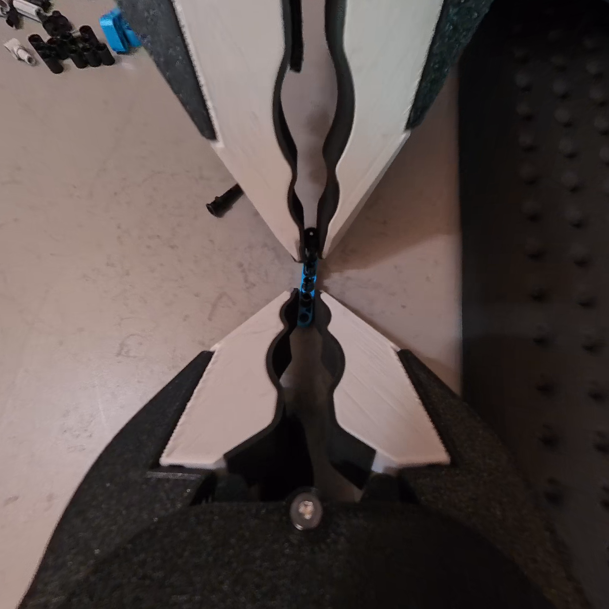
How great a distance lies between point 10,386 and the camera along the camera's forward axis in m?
0.137

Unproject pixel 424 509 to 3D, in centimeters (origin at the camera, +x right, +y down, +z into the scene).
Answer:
(2.1, 3.6, 5.0)

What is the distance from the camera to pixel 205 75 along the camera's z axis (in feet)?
0.264

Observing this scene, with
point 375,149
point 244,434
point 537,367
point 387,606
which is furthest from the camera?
point 537,367

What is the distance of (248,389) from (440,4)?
106 millimetres

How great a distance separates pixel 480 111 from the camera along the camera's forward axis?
18.0cm

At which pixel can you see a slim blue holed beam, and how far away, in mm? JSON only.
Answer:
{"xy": [307, 279], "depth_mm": 149}

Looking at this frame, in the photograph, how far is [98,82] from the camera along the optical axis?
0.630ft

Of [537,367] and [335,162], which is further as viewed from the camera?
[537,367]

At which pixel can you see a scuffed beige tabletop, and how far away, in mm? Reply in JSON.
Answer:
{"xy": [74, 274], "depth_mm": 155}

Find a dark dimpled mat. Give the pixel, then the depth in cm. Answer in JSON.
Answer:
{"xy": [566, 274], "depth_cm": 14.2}

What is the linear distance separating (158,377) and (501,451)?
138 mm

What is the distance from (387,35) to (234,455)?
0.107 m

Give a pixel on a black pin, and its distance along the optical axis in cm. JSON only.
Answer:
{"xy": [223, 200], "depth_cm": 16.5}

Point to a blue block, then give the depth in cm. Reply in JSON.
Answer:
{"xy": [119, 33], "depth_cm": 19.3}

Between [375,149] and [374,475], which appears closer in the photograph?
[374,475]

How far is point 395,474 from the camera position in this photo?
0.060 meters

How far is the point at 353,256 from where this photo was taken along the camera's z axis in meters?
0.163

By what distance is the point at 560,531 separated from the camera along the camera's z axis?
0.353 ft

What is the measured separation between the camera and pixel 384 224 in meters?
0.170

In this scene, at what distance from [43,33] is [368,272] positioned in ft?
0.848

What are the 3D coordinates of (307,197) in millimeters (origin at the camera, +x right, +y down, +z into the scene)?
(2, -61, 174)
